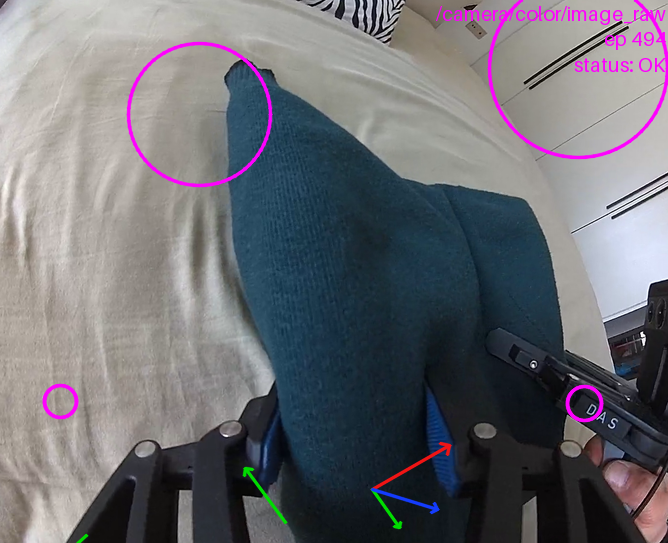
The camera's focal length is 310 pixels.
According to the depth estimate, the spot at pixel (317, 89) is 25.3 centimetres from the camera.
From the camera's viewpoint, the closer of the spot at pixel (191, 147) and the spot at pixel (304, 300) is the spot at pixel (304, 300).
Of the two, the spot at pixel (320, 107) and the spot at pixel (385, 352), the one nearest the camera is the spot at pixel (385, 352).
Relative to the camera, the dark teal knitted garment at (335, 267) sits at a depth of 9.4 centimetres.
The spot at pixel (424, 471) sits 8.5 centimetres from the camera.
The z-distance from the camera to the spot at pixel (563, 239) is 60.9 centimetres.
